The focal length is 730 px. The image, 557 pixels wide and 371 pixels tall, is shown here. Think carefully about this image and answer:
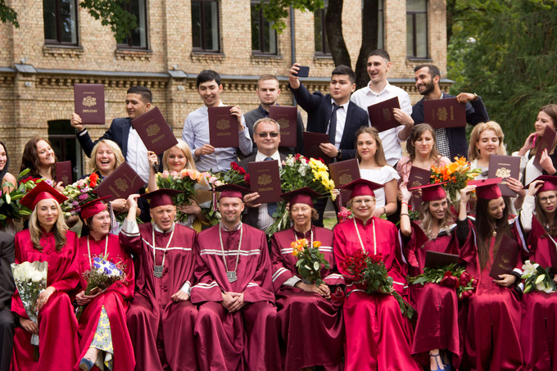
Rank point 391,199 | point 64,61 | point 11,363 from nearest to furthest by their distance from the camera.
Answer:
point 11,363 → point 391,199 → point 64,61

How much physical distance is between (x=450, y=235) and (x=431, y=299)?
79cm

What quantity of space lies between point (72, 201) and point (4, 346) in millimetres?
1715

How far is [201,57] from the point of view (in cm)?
2288

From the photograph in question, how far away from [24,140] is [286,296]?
14925 millimetres

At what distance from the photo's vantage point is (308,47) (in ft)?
80.4

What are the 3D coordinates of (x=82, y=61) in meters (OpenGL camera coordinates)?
(-5.68, 3.61, -21.12)

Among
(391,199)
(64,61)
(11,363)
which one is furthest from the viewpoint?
(64,61)

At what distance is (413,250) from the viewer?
7754 mm

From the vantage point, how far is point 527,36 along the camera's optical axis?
27453mm

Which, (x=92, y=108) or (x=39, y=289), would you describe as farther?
(x=92, y=108)

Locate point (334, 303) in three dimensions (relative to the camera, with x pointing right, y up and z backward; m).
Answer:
(0.58, -1.22, -7.54)

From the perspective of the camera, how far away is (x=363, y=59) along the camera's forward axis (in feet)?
53.5

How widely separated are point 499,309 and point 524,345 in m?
0.45

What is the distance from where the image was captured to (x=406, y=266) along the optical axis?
7.80 metres

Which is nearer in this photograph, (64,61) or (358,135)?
(358,135)

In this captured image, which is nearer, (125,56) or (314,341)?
(314,341)

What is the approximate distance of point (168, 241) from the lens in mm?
7844

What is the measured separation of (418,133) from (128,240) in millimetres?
3595

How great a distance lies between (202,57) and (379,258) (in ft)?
54.6

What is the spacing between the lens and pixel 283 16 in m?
19.1

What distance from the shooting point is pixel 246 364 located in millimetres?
7434

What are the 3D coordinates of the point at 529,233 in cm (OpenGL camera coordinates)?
(266, -51, -771)
